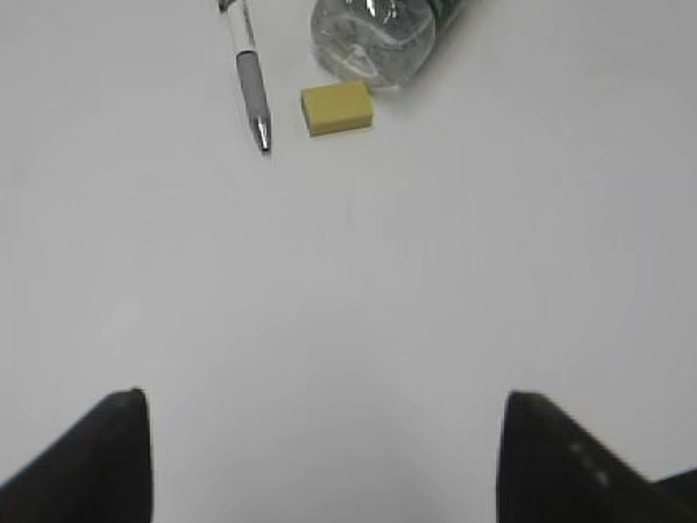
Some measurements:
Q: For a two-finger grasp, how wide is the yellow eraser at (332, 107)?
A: 2.3 centimeters or so.
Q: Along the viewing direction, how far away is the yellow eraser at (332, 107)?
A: Around 37.7 centimeters.
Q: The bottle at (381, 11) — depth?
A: About 35.8 centimeters from the camera.
